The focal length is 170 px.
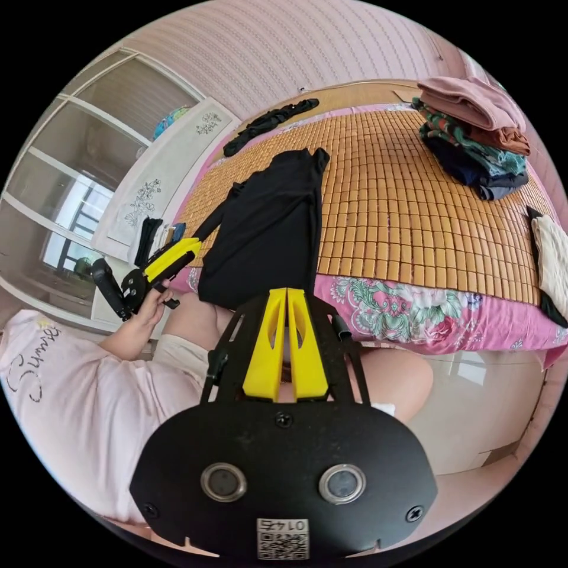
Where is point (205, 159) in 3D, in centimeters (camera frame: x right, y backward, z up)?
(-69.4, -106.5, 112.5)

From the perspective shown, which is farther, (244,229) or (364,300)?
(244,229)

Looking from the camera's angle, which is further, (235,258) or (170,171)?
(170,171)

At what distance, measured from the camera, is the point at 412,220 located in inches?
10.16

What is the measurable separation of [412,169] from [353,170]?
160 millimetres

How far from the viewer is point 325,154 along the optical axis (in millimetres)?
399

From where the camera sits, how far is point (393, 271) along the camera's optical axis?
26.1 centimetres

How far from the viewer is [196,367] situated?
1.025ft

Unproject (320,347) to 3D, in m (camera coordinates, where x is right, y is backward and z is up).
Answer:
(0.016, -0.074, -0.027)

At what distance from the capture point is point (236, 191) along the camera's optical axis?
560mm

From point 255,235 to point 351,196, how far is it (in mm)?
277

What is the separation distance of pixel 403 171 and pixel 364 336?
15.94 inches

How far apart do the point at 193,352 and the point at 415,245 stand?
0.548 meters

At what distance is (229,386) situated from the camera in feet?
0.190

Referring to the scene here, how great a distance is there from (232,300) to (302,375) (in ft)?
1.422

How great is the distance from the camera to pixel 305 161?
0.444m

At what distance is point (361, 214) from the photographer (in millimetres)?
317

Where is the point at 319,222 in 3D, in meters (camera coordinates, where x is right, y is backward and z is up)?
(0.075, -0.352, 0.154)

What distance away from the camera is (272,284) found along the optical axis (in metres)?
0.390

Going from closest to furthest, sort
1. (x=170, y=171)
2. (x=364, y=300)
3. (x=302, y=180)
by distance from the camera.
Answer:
(x=364, y=300)
(x=302, y=180)
(x=170, y=171)

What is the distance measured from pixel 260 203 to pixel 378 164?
0.370 metres

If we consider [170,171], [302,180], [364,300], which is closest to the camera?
[364,300]

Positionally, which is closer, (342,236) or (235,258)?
(342,236)
